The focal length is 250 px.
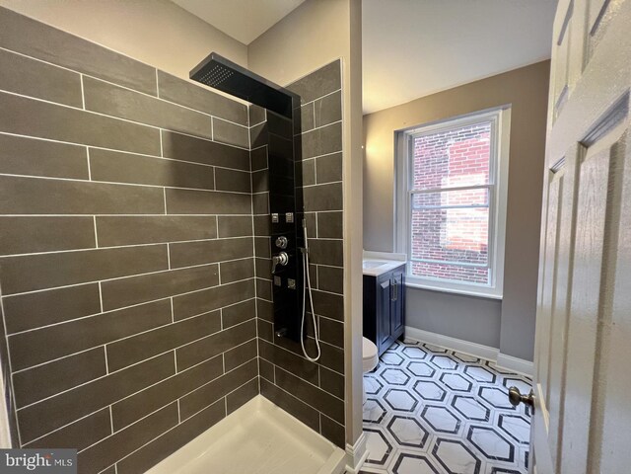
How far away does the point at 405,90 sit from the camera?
234 centimetres

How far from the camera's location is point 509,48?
5.78 ft

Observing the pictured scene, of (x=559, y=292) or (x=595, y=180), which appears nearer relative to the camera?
(x=595, y=180)

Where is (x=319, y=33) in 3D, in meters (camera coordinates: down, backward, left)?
(-1.03, -1.25, -0.02)

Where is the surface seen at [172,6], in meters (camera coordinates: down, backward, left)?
(-1.20, -1.29, 0.75)

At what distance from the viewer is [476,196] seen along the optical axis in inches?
93.1

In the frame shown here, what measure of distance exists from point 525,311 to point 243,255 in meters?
2.32

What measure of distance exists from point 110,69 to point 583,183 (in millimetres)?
1656

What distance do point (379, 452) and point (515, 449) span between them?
0.79 meters

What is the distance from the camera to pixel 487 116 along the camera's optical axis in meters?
2.25

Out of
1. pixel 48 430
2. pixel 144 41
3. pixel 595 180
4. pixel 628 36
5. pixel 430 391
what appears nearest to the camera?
pixel 628 36

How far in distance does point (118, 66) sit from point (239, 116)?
0.62 m

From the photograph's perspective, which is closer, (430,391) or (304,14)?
(304,14)

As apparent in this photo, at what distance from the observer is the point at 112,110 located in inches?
43.7

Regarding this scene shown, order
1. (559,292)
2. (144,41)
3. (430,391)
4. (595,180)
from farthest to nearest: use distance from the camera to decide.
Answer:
(430,391) > (144,41) > (559,292) > (595,180)

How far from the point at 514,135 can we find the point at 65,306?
3.06 metres

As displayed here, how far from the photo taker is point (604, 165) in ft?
1.05

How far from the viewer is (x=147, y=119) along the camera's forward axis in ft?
3.97

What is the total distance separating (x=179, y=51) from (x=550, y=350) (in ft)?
6.40

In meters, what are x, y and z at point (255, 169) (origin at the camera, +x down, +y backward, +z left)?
(-0.45, -1.64, 0.40)

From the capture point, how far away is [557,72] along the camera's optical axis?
27.1 inches

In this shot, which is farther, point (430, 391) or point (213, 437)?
point (430, 391)

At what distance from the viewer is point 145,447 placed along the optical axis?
1254 mm
